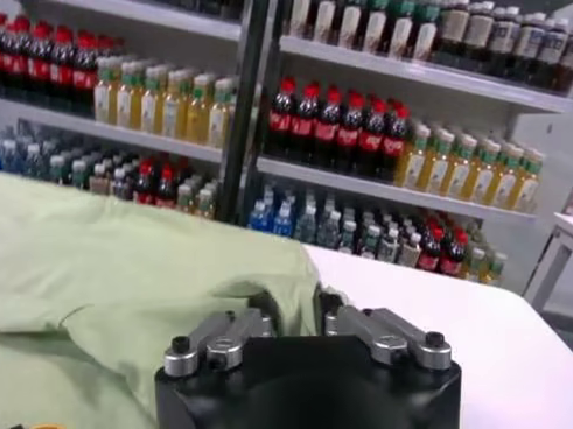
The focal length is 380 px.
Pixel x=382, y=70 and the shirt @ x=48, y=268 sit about 40 inches from each other.
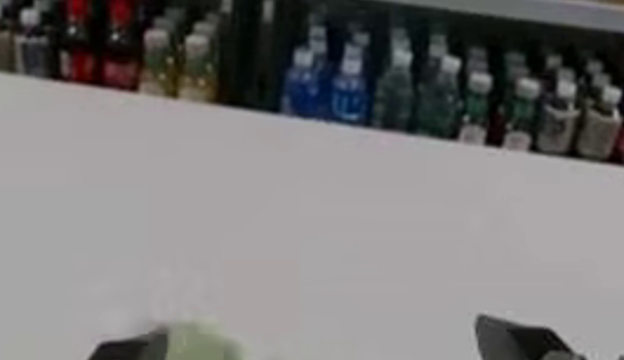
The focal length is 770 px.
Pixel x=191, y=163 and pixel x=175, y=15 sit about 38 inches from each other.
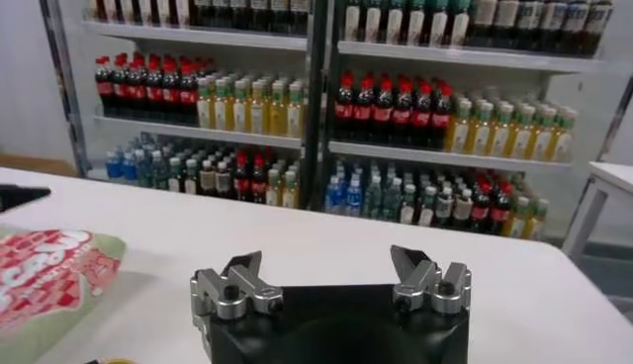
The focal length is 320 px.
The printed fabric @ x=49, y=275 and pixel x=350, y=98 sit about 41 inches from each other.
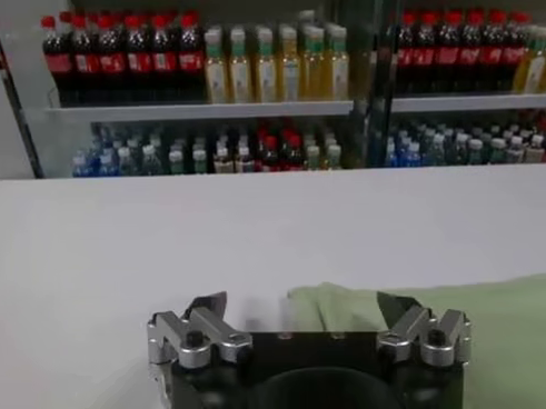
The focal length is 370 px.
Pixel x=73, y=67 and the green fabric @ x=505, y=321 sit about 45 inches from each other.
